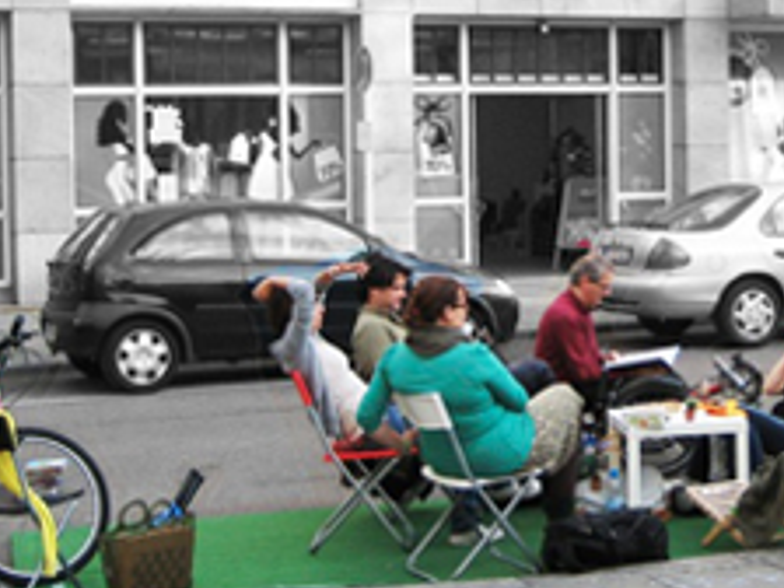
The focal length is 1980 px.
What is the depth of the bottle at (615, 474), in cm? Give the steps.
Edge pixels: (614, 432), (614, 507)
Actual size ~ 38.5 cm
Size in the image = 507 - 432 = 75 px
Distance = focal length * actual size / size in the image = 1980 * 38.5 / 75 = 1016.4 cm
